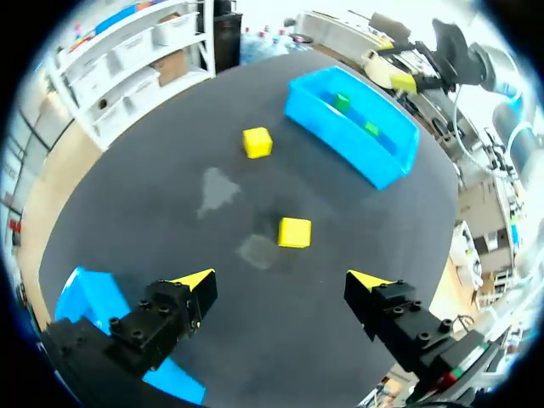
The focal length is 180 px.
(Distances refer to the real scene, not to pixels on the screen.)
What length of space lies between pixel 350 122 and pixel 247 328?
0.303 meters

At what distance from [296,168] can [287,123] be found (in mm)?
96

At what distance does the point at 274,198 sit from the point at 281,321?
6.35 inches

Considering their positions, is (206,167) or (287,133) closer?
(206,167)

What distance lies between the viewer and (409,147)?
25.2 cm

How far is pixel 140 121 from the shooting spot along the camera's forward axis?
0.251 metres

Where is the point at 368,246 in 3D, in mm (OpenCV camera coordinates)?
(131, 58, 239)

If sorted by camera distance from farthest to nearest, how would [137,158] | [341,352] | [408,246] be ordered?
[408,246] → [137,158] → [341,352]

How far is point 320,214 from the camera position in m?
0.243

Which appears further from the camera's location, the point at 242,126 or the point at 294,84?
the point at 242,126

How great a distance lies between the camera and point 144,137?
240 mm

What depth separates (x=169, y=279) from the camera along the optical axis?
0.181 meters

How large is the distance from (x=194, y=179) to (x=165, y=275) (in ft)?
0.450

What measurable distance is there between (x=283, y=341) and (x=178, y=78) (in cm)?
179.5

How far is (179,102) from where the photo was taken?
10.94 inches

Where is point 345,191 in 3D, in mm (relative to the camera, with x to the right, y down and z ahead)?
(101, -25, 263)

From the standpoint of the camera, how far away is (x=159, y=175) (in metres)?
0.223

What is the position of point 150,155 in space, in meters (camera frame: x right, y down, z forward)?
(-0.216, -0.086, 0.231)

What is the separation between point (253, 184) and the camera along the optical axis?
0.795 ft

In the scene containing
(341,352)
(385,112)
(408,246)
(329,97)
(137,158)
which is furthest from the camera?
(329,97)

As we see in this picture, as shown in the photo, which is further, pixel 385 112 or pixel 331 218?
pixel 385 112

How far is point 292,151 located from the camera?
272mm

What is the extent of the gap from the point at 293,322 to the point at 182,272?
0.497 feet
